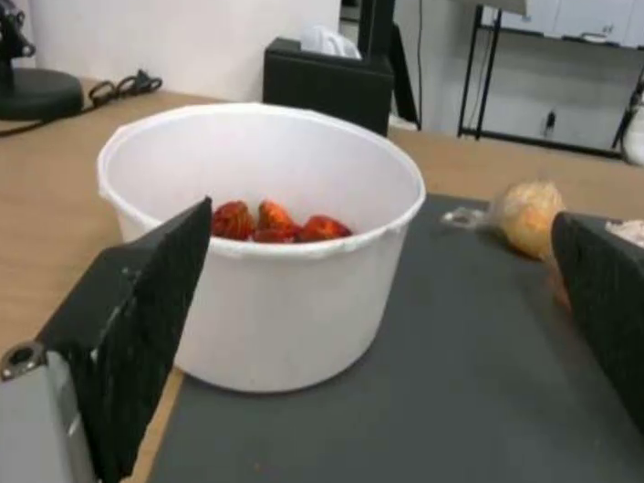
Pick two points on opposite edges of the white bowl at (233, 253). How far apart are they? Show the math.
Physical size ≈ 21.8 cm
Opposite edges: (190, 373), (286, 108)
Size in pixels = sqrt((286 - 190)^2 + (373 - 108)^2) = 282 px
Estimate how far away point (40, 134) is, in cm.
56.6
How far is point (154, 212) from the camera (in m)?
0.354
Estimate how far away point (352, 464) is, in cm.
25.5
